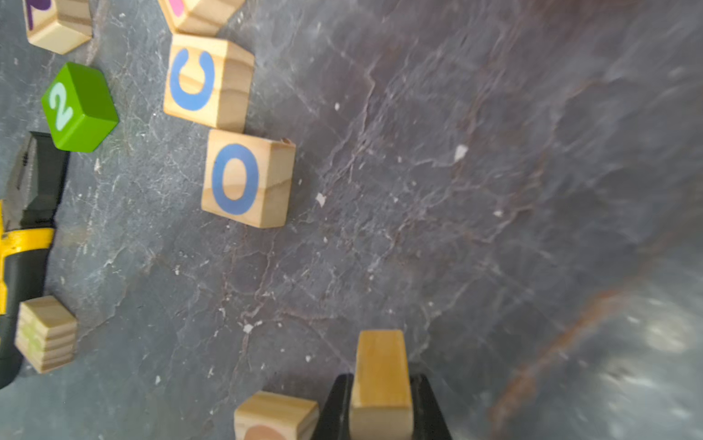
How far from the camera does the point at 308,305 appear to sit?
0.122 meters

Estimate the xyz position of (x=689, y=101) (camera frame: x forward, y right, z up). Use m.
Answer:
(0.067, 0.083, 0.027)

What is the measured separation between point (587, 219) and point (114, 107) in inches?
8.45

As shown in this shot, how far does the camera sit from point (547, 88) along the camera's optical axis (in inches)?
3.18

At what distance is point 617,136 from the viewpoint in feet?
0.243

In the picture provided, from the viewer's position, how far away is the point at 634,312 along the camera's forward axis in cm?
7.4

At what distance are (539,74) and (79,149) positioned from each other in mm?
217

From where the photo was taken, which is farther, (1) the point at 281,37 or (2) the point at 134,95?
(2) the point at 134,95

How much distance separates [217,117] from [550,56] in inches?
4.41

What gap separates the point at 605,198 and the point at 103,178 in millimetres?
227

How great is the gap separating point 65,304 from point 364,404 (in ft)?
0.721

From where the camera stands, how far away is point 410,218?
10.1cm

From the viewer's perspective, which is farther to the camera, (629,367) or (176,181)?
(176,181)

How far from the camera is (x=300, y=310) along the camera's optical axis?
0.124m

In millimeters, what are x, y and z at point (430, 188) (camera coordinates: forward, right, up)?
(97, 26, 10)

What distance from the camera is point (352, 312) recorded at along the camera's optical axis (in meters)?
0.113

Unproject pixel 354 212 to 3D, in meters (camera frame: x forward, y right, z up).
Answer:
(0.110, 0.002, 0.003)

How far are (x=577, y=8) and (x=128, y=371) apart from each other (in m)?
0.246

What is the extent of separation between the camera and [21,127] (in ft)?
0.709

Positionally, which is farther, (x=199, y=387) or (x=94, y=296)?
(x=94, y=296)

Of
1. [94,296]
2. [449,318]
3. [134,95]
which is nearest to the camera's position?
[449,318]

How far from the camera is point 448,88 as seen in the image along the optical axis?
0.093 meters

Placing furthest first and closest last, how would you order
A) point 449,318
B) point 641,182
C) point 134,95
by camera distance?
point 134,95
point 449,318
point 641,182
